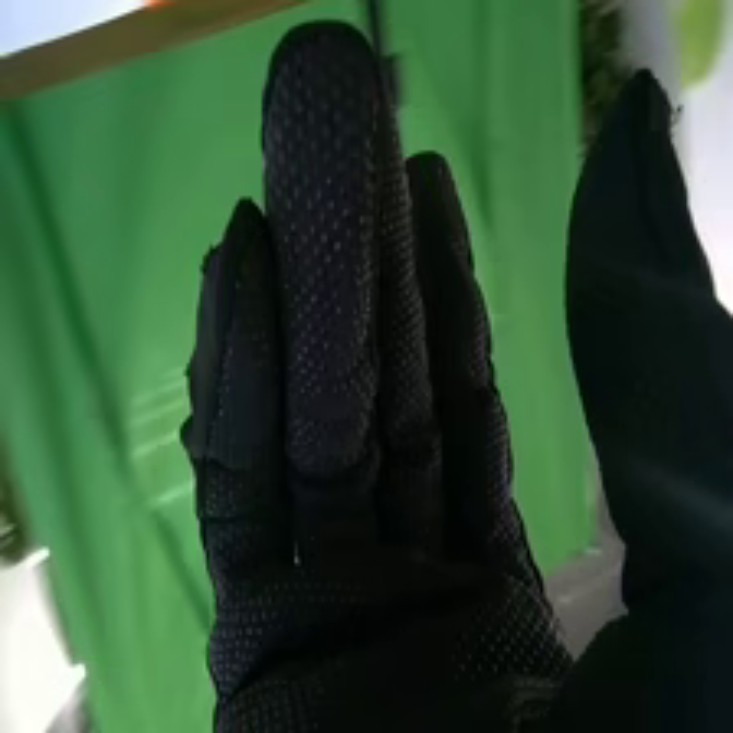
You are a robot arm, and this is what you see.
point [165, 165] vs point [528, 387] farther: Point [528, 387].
sensor-to-point [24, 430] distance: 44.8 in.
depth to point [466, 40]: 46.1 in.
point [103, 181] z distance from camera: 43.7 in.
